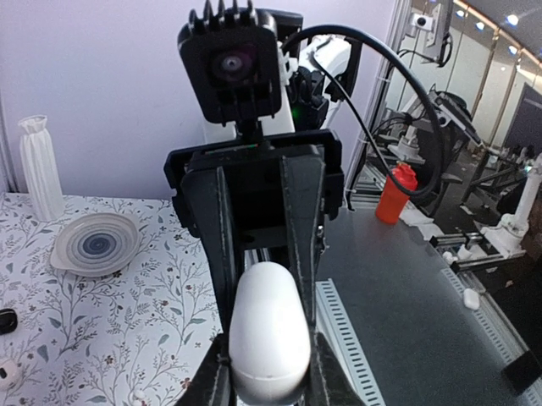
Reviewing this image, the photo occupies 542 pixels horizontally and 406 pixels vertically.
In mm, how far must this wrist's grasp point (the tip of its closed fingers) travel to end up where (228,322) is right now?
21

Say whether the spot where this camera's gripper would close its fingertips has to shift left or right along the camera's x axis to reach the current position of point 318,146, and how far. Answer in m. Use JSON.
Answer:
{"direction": "right", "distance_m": 0.027}

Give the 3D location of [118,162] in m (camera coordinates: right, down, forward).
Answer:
(-0.386, -0.093, 0.677)

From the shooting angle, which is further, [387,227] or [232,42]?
[387,227]

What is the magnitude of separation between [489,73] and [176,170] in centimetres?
528.6

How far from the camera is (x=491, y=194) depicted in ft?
8.737

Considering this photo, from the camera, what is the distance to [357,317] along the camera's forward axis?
1.622 feet

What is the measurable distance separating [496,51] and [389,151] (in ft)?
13.785

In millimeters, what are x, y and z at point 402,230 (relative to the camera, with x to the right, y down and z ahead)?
(394, 93, 782)

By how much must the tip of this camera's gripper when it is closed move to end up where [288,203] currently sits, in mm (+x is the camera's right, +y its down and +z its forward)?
(9, -50, 36)

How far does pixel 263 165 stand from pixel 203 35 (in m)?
0.072

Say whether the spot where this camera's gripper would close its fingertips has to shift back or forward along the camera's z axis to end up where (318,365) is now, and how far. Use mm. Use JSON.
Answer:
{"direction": "back", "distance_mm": 22}

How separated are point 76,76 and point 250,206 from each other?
2.127 feet

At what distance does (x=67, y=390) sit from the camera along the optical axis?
0.276m

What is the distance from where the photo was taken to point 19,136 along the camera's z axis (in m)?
0.567

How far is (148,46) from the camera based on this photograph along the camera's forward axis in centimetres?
54.6

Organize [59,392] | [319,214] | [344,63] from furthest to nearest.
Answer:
[344,63]
[59,392]
[319,214]

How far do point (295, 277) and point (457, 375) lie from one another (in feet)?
1.741

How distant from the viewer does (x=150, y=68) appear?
0.573 meters

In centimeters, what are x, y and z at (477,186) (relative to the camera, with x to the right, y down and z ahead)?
(249.1, -14.7, 282.5)

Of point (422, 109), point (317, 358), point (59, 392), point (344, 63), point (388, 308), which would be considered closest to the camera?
point (317, 358)

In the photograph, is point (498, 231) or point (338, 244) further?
point (498, 231)

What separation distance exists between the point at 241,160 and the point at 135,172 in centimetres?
65.2

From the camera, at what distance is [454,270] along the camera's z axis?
0.650 metres

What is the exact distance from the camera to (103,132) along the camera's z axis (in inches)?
24.70

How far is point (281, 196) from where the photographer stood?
0.527 feet
